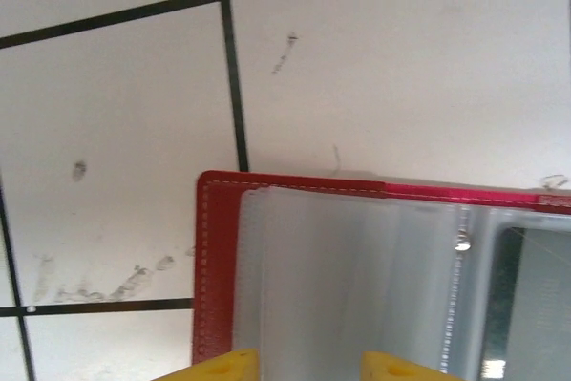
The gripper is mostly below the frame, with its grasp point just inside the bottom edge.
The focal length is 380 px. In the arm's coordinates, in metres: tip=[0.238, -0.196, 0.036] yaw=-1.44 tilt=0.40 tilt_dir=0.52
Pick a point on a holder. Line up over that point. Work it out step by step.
Holder: pixel (215, 259)
Going straight down, the gripper lands at: (321, 333)
Offset right in the picture ≈ -0.035 m
Offset up in the picture ≈ 0.022 m
Picture right, in the arm's axes = (cos(yaw), sin(yaw)) = (cos(-1.44), sin(-1.44)) = (0.130, -0.991)
Picture up, in the arm's axes = (-sin(yaw), cos(yaw)) = (0.991, 0.130)
Move = offset right × picture right + offset up × picture up = -0.035 × (0.130, -0.991) + 0.022 × (0.991, 0.130) = (0.017, 0.038) m
Target = tip + move = (0.238, -0.196) + (0.017, 0.038) = (0.255, -0.158) m
Distance to move = √(0.017² + 0.038²) = 0.042 m
Lined up before moving (within 0.02 m)? 0.042 ≥ 0.02, so no
